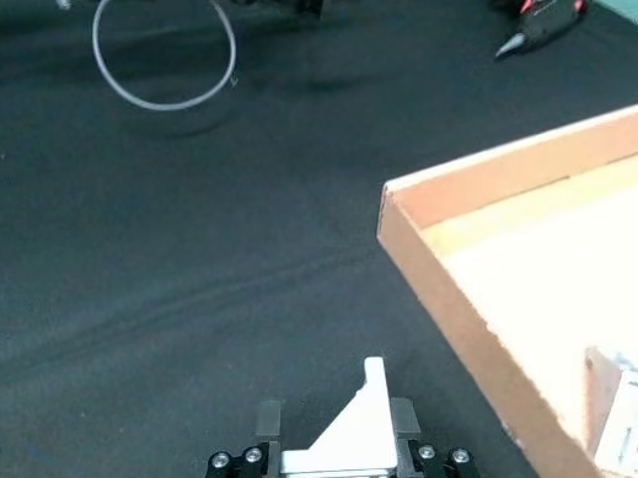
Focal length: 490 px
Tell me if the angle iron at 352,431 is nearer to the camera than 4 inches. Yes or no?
No
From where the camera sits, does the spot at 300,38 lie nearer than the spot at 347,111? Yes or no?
No
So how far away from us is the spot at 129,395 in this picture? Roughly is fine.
Roughly 8 inches.
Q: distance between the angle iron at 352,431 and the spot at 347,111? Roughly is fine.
10 inches or so.
